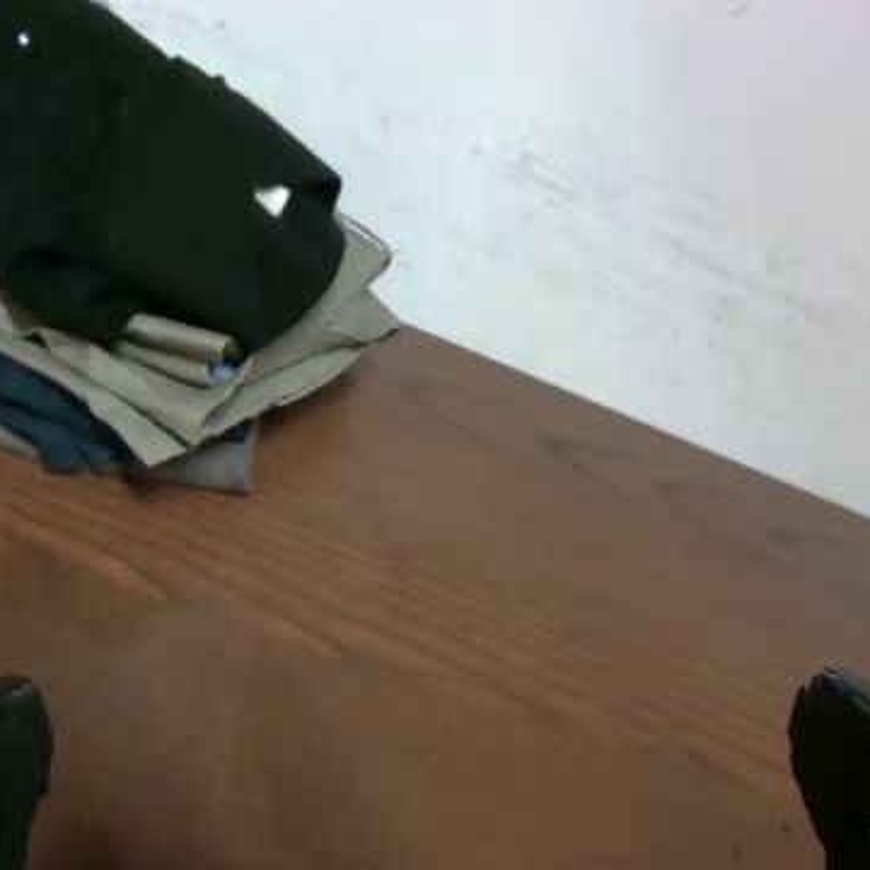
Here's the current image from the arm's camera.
need to line the fingers up with the black garment at (56, 155), which way, left or right? Answer in JSON.
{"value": "left"}
How far is the black garment at (56, 155) in front of your fingers, counting only the gripper's forward direction? Use inches. Round it. Answer in JSON.
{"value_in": 11}
